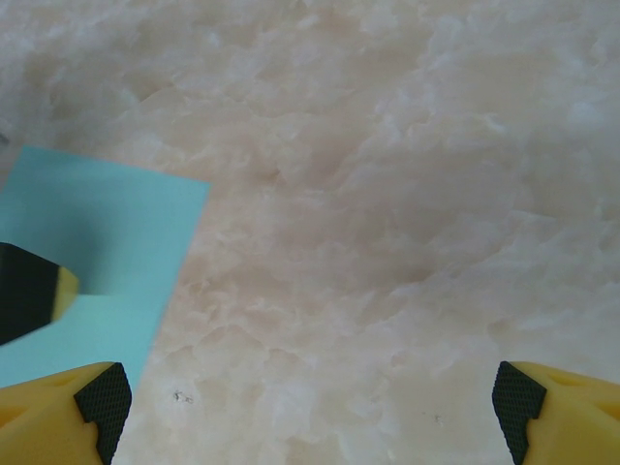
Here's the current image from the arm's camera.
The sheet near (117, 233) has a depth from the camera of 28.2 centimetres.
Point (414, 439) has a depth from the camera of 19.9 centimetres.
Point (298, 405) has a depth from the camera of 21.8 centimetres.
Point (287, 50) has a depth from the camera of 29.1 centimetres.
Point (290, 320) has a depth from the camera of 23.3 centimetres.
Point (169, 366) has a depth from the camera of 24.3 centimetres.
